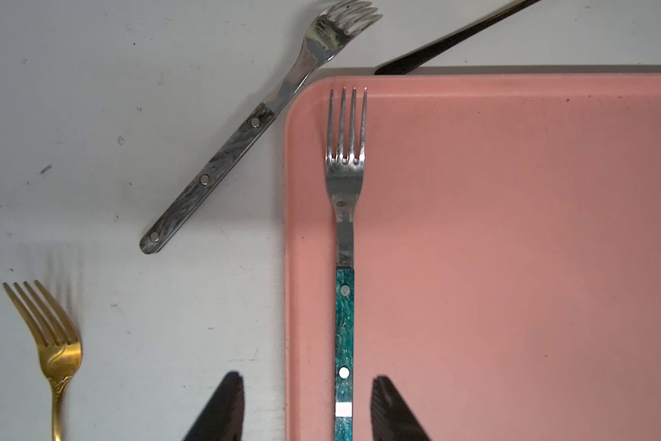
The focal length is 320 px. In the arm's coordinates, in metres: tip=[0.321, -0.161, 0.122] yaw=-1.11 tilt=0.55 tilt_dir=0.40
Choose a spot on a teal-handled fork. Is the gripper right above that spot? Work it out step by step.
Teal-handled fork: pixel (345, 322)
Where the gripper would land: (303, 304)
Error right in the picture ~ 0.026 m
Error up in the picture ~ -0.009 m
Picture right, in the arm's axes = (cos(yaw), sin(yaw)) = (cos(-1.11), sin(-1.11)) = (0.445, -0.896)
Picture up, in the arm's axes = (-sin(yaw), cos(yaw)) = (0.896, 0.445)
Move = error right * picture right + error up * picture up = 0.026 * (0.445, -0.896) + (-0.009) * (0.896, 0.445) = (0.004, -0.027) m
New position = tip + move = (0.321, -0.161) + (0.004, -0.027) = (0.325, -0.188) m
Distance to move = sqrt(0.004**2 + (-0.027)**2) = 0.027 m
Lined up (within 0.02 m)? 0.027 >= 0.02, so no
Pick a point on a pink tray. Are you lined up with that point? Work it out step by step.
Pink tray: pixel (552, 272)
Where the gripper would land: (303, 304)
Error right in the picture ~ 0.161 m
Error up in the picture ~ 0.017 m
Picture right, in the arm's axes = (cos(yaw), sin(yaw)) = (cos(-1.11), sin(-1.11)) = (0.445, -0.896)
Picture up, in the arm's axes = (-sin(yaw), cos(yaw)) = (0.896, 0.445)
Move = error right * picture right + error up * picture up = 0.161 * (0.445, -0.896) + 0.017 * (0.896, 0.445) = (0.087, -0.137) m
New position = tip + move = (0.321, -0.161) + (0.087, -0.137) = (0.408, -0.298) m
Distance to move = sqrt(0.087**2 + (-0.137)**2) = 0.162 m
Lined up (within 0.02 m)? 0.162 >= 0.02, so no
